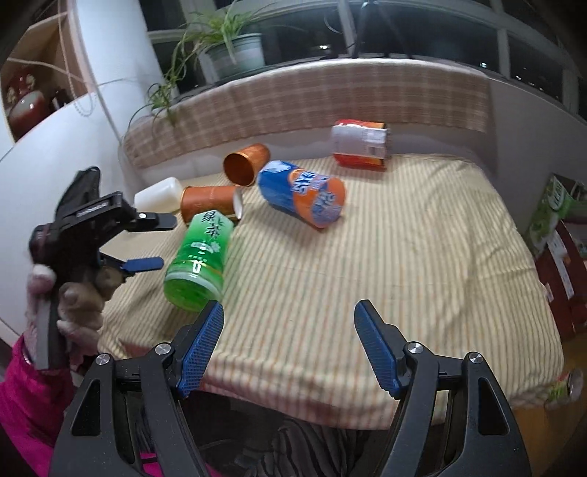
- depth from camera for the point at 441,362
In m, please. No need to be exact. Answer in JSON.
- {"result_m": 0.06}
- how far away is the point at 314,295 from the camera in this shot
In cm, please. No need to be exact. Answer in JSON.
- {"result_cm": 22}
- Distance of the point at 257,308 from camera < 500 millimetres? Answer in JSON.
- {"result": true}
